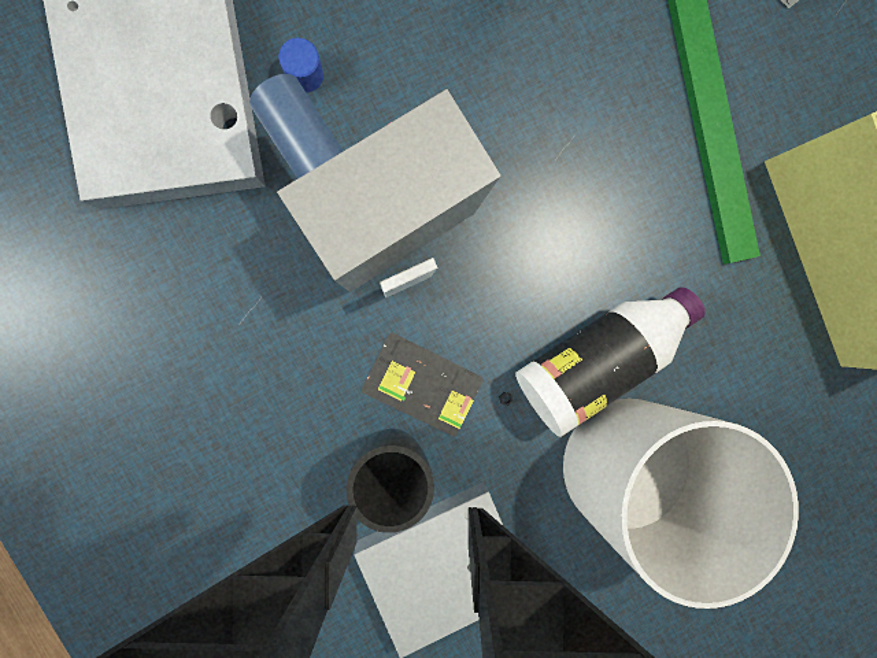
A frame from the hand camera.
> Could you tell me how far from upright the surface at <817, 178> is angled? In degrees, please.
0
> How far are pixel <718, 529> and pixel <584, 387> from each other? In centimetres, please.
15
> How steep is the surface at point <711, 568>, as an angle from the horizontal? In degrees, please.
89
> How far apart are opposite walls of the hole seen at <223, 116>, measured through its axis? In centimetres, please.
2
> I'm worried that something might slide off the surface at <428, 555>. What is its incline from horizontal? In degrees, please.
0
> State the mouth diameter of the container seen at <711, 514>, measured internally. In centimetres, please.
11
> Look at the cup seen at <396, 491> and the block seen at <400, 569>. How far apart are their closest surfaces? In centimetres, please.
3
